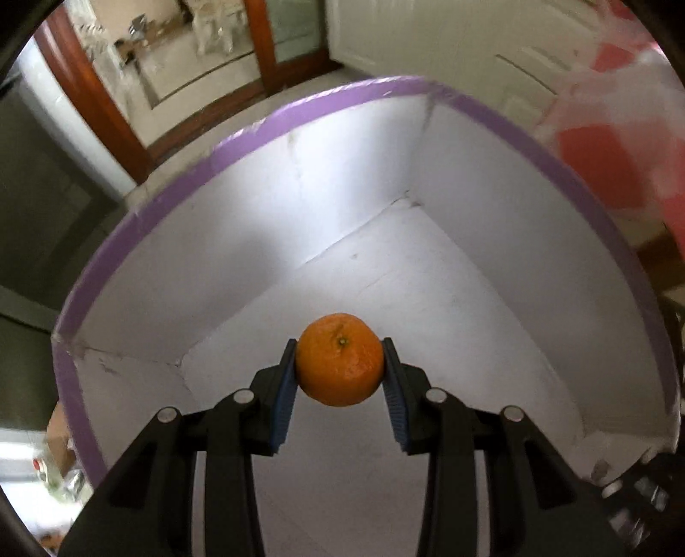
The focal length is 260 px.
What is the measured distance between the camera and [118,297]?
0.092 m

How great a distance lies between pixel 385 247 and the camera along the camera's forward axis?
19.3 centimetres

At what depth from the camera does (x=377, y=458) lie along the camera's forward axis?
0.148 meters

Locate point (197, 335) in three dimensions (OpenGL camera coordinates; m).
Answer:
(-0.103, -0.038, -0.165)

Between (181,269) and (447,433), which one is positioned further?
(181,269)

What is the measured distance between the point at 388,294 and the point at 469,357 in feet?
0.247

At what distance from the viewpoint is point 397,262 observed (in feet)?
0.621

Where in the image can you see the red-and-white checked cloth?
[600, 167]

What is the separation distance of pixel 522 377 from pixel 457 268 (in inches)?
4.05

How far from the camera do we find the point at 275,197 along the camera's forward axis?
13.1cm

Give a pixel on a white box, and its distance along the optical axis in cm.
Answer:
[385,266], 18.8 cm

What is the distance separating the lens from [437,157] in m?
0.158

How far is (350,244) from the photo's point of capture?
194 mm

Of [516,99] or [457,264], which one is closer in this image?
[457,264]

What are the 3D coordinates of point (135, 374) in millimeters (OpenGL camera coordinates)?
(-120, -53, -111)

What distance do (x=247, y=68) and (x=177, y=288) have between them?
166.0cm

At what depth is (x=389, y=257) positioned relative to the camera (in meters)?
0.190

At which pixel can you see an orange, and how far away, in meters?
(341, 371), 0.092 meters

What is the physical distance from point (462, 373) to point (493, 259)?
0.086m
